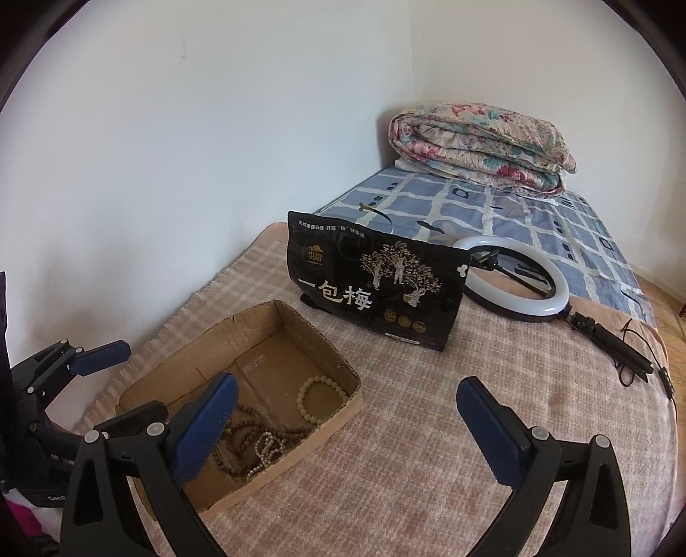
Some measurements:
[request] Work out how far pixel column 324, row 404 is from the camera's viewpoint.
[reply] 27.4 cm
[request] need distance pixel column 289, row 94 to pixel column 166, row 294
[reply] 50.6 cm
[request] Camera distance of pixel column 569, row 286?
[reply] 41.3 cm
[request] Am I right that pixel column 230, row 458 is closer to the camera than pixel column 289, row 94, or not?
[reply] yes
[request] is pixel column 166, row 294 nearer to camera compared to pixel column 402, row 123
[reply] yes
[request] Give me the depth of pixel column 408, row 135.
[reply] 84.6 cm
